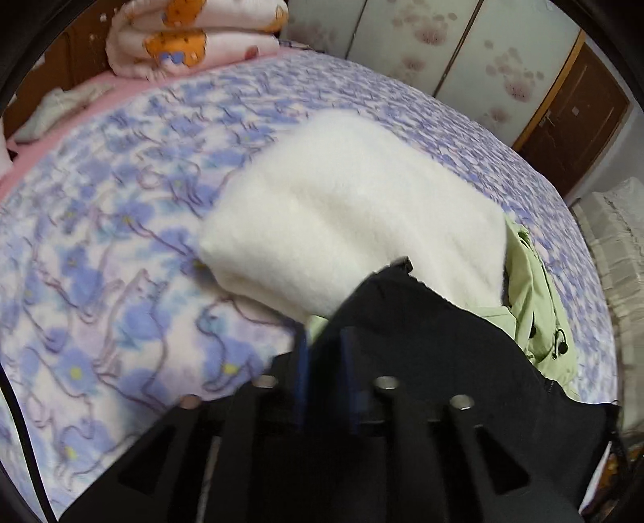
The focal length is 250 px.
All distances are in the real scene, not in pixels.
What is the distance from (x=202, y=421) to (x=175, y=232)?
19.8 centimetres

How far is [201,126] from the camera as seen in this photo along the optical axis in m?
0.31

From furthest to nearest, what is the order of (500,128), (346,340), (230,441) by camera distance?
(500,128) → (346,340) → (230,441)

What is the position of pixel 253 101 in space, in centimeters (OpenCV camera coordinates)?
(-13.0, -33.6, 38.7)

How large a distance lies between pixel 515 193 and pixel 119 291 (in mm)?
820

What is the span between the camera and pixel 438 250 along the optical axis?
7.41 inches

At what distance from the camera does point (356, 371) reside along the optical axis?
0.08m

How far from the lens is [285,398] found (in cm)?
7.2

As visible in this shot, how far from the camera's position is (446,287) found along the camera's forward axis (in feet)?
0.57

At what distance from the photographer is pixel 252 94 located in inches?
16.01

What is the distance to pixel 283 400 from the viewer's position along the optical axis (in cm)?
7.2

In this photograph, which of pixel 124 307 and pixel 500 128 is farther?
pixel 500 128

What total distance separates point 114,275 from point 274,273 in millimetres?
159

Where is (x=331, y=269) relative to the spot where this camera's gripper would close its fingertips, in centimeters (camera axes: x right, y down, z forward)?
(0.7, -3.7, 3.2)

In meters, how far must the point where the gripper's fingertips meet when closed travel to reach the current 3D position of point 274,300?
0.06

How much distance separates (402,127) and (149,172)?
0.53 metres

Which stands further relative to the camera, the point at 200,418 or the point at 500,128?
the point at 500,128

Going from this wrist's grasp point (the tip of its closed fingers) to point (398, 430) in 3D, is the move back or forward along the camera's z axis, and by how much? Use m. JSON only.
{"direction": "back", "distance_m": 0.076}

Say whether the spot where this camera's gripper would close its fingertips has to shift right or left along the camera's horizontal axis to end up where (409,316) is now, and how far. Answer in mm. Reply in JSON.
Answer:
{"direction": "right", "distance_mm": 55}

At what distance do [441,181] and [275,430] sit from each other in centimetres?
29.8

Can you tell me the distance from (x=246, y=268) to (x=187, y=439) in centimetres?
11.9

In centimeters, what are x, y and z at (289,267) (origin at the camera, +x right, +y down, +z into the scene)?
(-2.0, -0.3, 15.7)

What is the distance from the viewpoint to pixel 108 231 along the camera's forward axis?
0.18 metres

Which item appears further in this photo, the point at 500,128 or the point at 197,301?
the point at 500,128

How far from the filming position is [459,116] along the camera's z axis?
81.5 cm

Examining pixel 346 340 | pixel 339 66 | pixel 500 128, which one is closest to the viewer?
pixel 346 340

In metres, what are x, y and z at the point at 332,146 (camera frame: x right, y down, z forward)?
(0.011, -0.115, 0.205)
